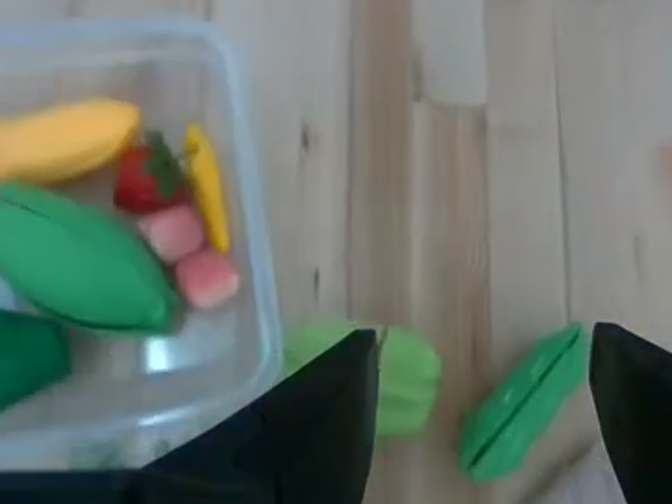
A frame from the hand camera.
When point (187, 28) and point (354, 189) are compared by camera distance, the farther is point (354, 189).
The estimated distance from point (354, 189) to point (485, 384) is 12.6 cm.
Of the pair point (62, 375) and point (648, 206), the one farther out is point (648, 206).
Along the camera's viewing axis, point (315, 41) is 34.5 cm out.
Along the camera's viewing axis, point (485, 384) is 31.1 cm out.
The camera sees point (189, 182) at a depth of 30.7 cm.
As the crow flies, point (315, 41) to point (648, 206) is 21.7 cm.
